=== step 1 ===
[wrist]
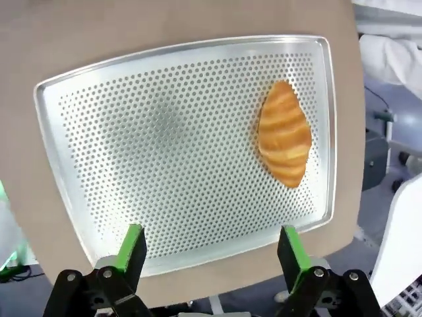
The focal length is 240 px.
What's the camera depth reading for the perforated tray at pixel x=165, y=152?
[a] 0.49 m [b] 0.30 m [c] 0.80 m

b

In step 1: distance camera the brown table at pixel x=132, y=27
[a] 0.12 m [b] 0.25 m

b

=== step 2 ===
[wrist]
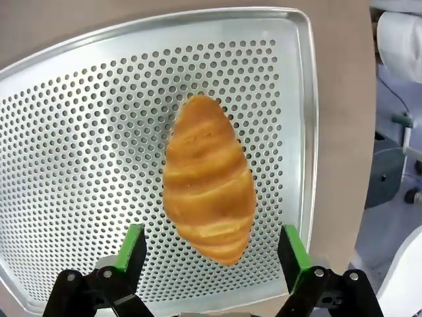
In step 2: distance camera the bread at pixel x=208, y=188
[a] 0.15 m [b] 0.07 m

a

